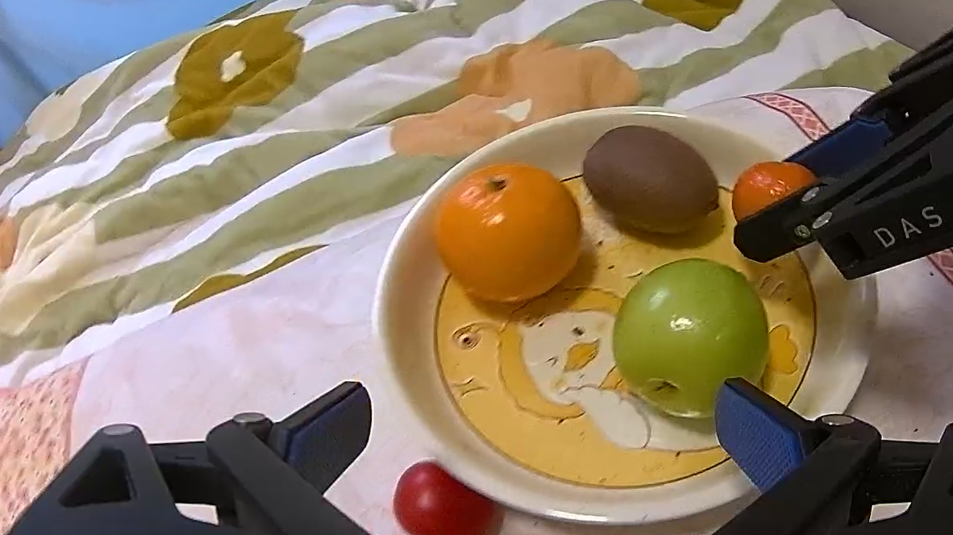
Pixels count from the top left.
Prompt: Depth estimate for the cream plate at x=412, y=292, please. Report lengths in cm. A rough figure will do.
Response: 25

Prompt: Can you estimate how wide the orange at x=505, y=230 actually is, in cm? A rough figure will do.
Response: 6

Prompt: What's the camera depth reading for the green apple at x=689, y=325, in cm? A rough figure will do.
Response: 19

